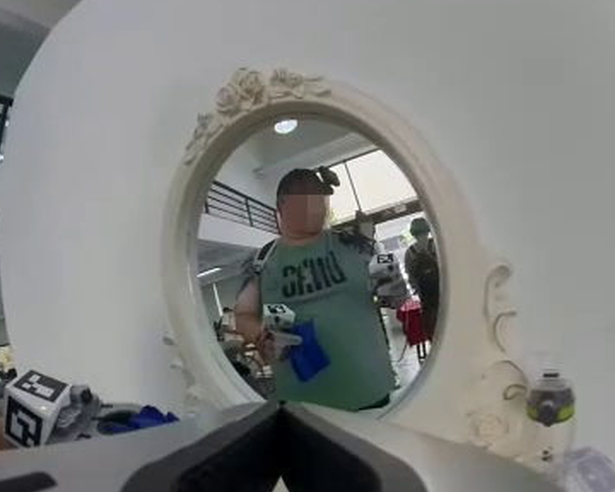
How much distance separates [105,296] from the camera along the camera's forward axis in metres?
0.498

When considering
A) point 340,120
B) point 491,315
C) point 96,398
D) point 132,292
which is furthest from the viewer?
point 132,292

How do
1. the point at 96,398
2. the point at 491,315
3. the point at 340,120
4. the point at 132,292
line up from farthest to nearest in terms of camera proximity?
the point at 132,292
the point at 340,120
the point at 491,315
the point at 96,398

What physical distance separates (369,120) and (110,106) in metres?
0.641

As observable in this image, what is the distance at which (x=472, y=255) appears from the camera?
1.021 ft

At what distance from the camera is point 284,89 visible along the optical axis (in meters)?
0.400

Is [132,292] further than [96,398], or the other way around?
[132,292]

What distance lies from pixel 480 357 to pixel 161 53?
85.5cm

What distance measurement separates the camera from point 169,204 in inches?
17.83

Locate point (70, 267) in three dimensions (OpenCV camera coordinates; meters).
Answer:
(-0.644, 0.042, 0.543)

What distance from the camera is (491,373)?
29.2 centimetres

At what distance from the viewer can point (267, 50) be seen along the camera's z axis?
0.415m

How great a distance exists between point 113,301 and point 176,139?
0.388 metres

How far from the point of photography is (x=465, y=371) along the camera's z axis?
11.84 inches

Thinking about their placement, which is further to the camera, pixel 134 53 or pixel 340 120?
pixel 134 53

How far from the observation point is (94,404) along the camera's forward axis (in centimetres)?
21.9

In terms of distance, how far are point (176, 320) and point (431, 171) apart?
48.8cm

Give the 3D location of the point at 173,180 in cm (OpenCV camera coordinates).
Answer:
(-25.2, -13.1, 45.2)

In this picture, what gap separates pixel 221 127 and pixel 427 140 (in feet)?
1.116

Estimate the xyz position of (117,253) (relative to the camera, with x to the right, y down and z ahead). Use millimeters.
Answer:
(-424, 8, 491)

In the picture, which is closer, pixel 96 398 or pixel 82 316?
pixel 96 398

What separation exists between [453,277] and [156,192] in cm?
53.3

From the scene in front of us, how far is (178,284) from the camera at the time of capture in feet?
1.478
